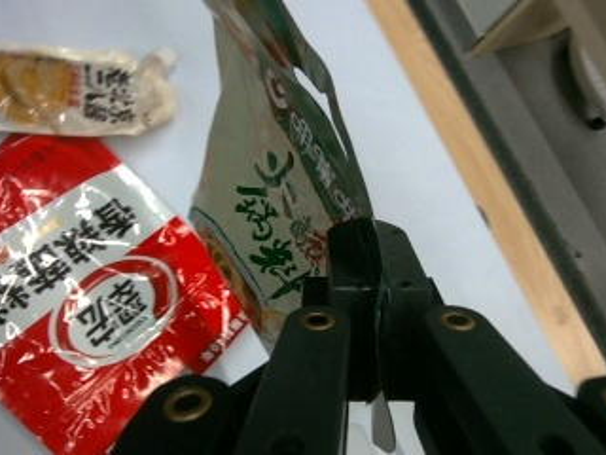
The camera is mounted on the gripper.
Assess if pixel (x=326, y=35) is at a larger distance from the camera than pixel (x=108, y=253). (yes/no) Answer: Yes
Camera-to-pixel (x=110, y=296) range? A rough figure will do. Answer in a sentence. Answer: Pixel (x=110, y=296) appears at a camera distance of 12 in.
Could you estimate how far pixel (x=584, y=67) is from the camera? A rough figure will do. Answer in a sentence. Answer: Pixel (x=584, y=67) is at a depth of 60 in.
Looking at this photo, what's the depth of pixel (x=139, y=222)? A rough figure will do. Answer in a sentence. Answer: Pixel (x=139, y=222) is at a depth of 12 in.
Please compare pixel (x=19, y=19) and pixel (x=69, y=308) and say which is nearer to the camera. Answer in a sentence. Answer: The nearer to the camera, of pixel (x=19, y=19) and pixel (x=69, y=308), is pixel (x=69, y=308).
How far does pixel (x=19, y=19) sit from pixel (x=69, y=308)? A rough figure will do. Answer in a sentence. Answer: The distance of pixel (x=69, y=308) from pixel (x=19, y=19) is about 9 in.
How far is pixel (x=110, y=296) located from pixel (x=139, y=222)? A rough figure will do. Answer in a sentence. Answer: Going straight from pixel (x=110, y=296) to pixel (x=139, y=222) covers 2 in.
